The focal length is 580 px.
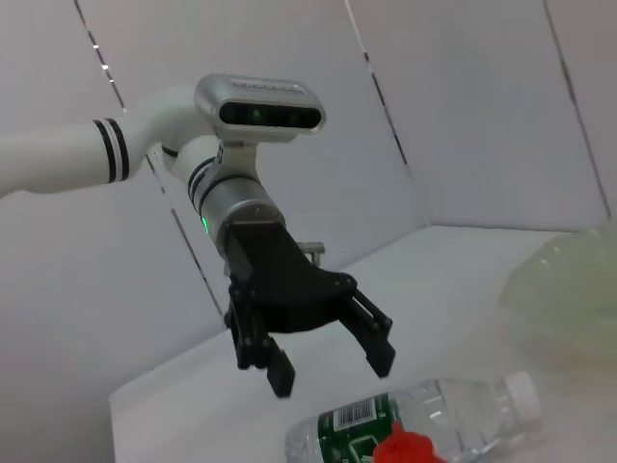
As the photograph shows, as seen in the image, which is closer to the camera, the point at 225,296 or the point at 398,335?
the point at 398,335

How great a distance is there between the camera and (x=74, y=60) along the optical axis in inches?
33.51

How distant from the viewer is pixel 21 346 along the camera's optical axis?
33.72 inches

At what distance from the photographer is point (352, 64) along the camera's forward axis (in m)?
0.993

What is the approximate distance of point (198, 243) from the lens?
3.055ft

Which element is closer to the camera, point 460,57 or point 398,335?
point 398,335

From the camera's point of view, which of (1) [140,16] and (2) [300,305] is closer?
(2) [300,305]

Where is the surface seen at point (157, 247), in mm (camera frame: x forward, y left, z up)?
(911, 245, -23)

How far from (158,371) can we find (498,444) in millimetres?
589

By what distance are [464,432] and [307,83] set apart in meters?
0.693

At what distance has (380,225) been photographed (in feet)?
3.406

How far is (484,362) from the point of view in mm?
527

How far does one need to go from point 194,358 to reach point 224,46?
48.2cm

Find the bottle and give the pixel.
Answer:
[434,424]

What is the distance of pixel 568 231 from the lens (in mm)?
757

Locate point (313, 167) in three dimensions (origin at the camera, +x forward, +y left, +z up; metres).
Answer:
(0.986, 0.002, 0.111)

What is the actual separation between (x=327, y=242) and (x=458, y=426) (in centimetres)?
62.0

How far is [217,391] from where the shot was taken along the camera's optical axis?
0.714m
